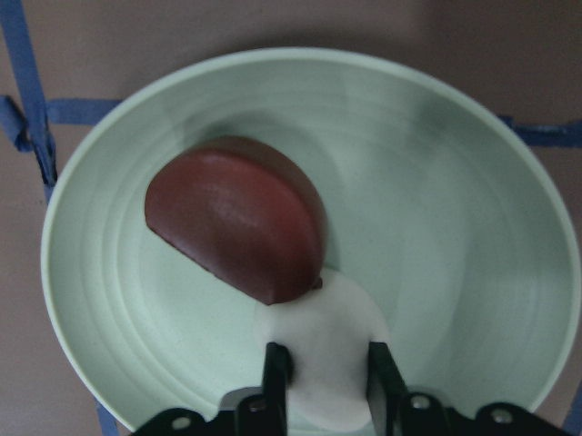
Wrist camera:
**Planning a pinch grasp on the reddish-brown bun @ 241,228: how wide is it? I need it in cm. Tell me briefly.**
Maybe 5.8 centimeters.

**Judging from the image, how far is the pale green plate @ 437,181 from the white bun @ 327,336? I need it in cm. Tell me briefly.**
It comes to 6.8 centimeters.

